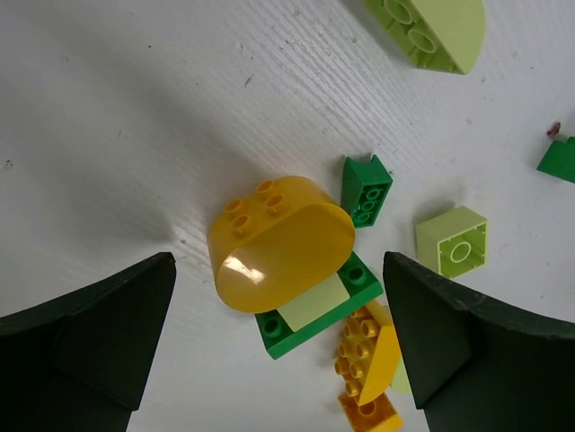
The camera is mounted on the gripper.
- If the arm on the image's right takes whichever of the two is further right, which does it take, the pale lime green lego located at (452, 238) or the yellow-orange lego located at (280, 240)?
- the pale lime green lego
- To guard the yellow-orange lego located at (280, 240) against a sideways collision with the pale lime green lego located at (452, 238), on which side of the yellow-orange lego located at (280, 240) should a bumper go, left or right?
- right
